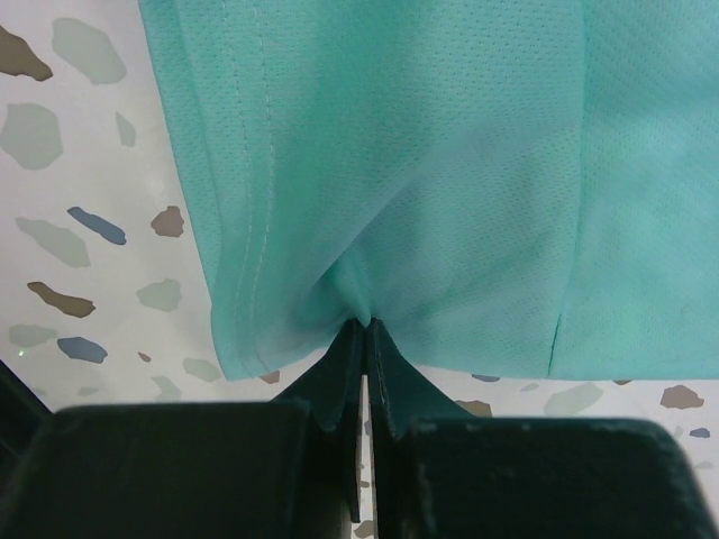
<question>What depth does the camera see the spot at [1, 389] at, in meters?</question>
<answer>The range from the camera to the spot at [1, 389] is 0.159 meters.</answer>
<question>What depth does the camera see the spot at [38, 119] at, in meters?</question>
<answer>The range from the camera to the spot at [38, 119] is 0.107 meters.</answer>
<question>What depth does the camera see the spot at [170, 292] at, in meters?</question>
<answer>The range from the camera to the spot at [170, 292] is 0.140 meters.</answer>
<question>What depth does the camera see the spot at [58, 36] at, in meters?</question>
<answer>The range from the camera to the spot at [58, 36] is 0.097 meters.</answer>
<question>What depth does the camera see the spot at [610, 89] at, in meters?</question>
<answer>The range from the camera to the spot at [610, 89] is 0.108 meters.</answer>
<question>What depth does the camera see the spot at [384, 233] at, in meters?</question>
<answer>The range from the camera to the spot at [384, 233] is 0.131 meters.</answer>
